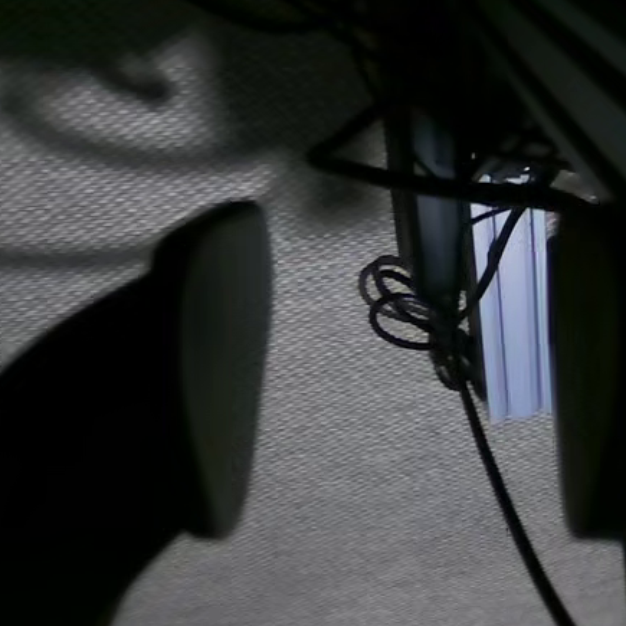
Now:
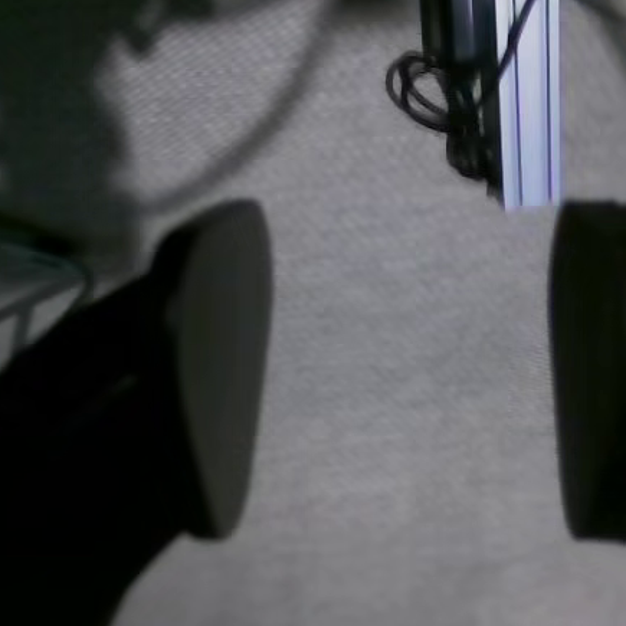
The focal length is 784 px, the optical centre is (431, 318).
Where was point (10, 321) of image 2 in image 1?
out of view
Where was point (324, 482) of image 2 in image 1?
out of view
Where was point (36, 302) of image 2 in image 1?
hidden
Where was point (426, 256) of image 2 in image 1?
[406, 449]
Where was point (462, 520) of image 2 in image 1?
out of view
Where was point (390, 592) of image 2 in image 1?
out of view
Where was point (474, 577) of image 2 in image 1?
out of view
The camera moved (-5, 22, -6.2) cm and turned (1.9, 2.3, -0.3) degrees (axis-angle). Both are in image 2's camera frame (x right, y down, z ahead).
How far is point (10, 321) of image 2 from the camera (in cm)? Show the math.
Same point in image 1: out of view, so can't triangulate
Depth by eye ~ 84.3 cm
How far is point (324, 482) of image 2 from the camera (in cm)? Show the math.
Same point in image 1: out of view, so can't triangulate
Depth by eye ~ 94.3 cm
